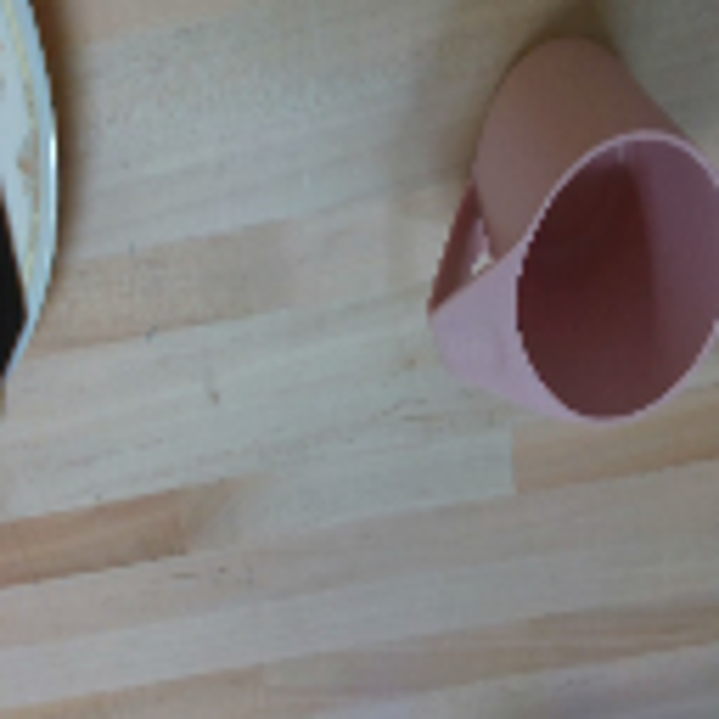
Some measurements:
Not the pixel distance, the real one: how far is the surface at (126, 637) from the surface at (322, 255)? [millimetres] Leave out the unit. -> 226
How much is the distance from the surface at (699, 615) to the surface at (261, 30)? [millimetres] Leave out the unit. -> 357
quick q: the surface at (126, 637) farther from cam than the surface at (322, 255)? -> yes
Guess how far the surface at (699, 615) is from the lens. [millimetres] Leave out the unit. -> 426
i need the depth for the surface at (261, 30)
[millimetres] Leave out the unit. -> 306
I want to know how far the surface at (176, 688) is from the camera. [millimetres] Leave out the unit. -> 446
